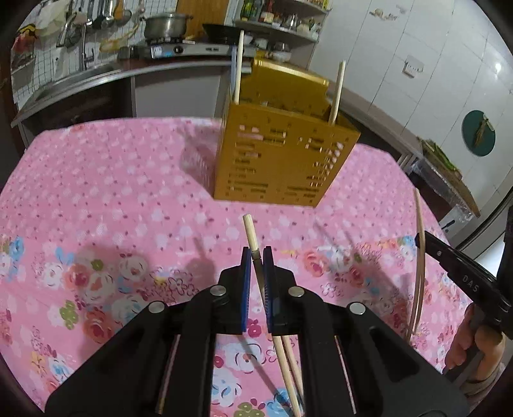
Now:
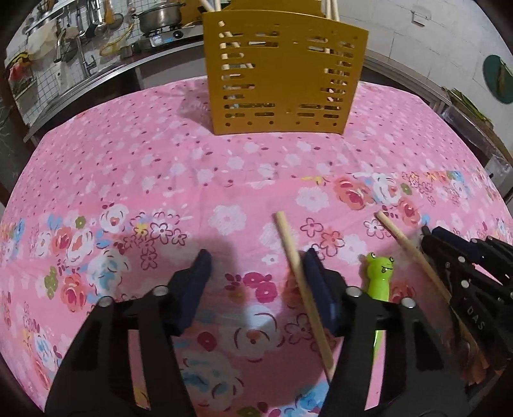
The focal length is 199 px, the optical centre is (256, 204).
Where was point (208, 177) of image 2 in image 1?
[212, 243]
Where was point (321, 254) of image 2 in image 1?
hidden
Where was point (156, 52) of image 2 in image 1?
[154, 64]
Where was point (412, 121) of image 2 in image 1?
[378, 188]
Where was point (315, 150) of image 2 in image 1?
[292, 225]
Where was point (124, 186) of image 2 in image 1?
[138, 238]
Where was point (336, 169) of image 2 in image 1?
[305, 243]
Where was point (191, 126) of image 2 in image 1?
[194, 186]
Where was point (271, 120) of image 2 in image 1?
[261, 195]
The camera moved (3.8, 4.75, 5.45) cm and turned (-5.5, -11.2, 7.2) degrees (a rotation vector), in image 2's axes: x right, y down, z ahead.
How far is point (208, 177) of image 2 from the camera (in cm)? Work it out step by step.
Match in image 1: (212, 243)
Lens distortion: small
Without the rotation = (212, 243) rotated by (5.5, 11.2, -7.2) degrees = (256, 225)
Shift in x = 256 − 208 = 48 px
Pixels from centre = 256 − 256 = 0 px
Depth = (focal length × move right − pixels from centre × move ahead) ÷ shift = (199 × 3.8 − 0 × 5.45) ÷ 48 = (756.2 − 0) ÷ 48 = 756.2 ÷ 48 = 15.8 cm
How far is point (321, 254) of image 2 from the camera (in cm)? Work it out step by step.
Match in image 1: hidden, so can't triangulate
Depth by eye ≈ 12.4 cm
